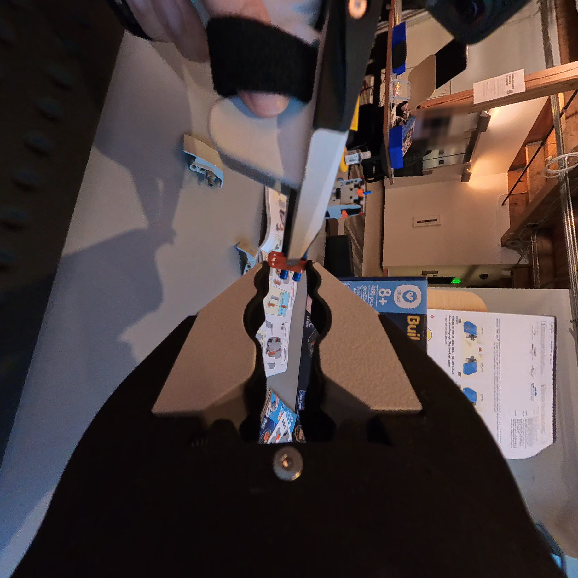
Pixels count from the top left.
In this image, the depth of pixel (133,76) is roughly 20.0 centimetres.
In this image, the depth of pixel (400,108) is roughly 225.5 centimetres.
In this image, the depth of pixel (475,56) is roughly 474.7 centimetres.
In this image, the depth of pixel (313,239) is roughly 13.2 centimetres.
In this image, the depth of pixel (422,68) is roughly 202.7 centimetres.
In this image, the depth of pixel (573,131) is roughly 393.3 centimetres.
